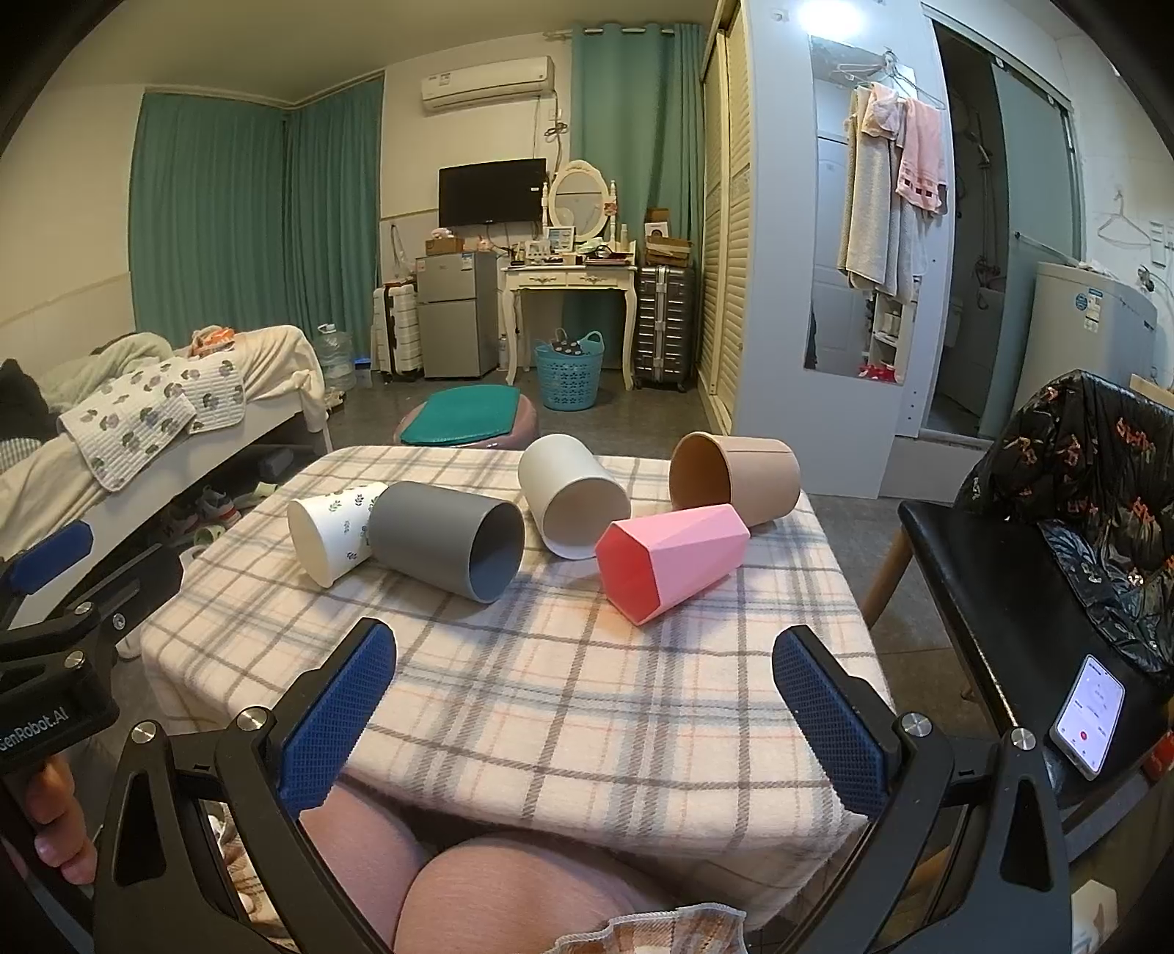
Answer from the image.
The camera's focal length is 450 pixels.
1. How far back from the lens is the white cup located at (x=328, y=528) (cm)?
28.6 centimeters
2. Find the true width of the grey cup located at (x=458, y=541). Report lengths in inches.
2.6 inches
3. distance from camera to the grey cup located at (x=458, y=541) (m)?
0.270 meters
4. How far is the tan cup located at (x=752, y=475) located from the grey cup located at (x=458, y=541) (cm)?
21.8 centimeters
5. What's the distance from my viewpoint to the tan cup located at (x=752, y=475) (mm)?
330 millimeters
